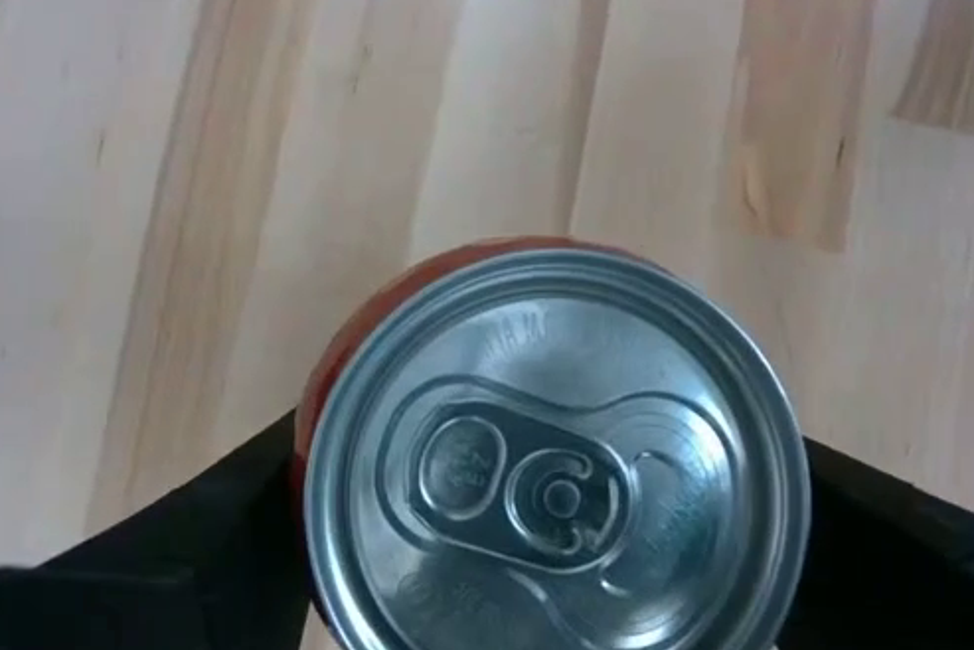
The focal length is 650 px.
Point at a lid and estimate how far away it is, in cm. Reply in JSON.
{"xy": [558, 477], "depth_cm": 6.8}
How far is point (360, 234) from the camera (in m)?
0.192
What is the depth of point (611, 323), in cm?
7.0
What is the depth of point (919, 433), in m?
0.198
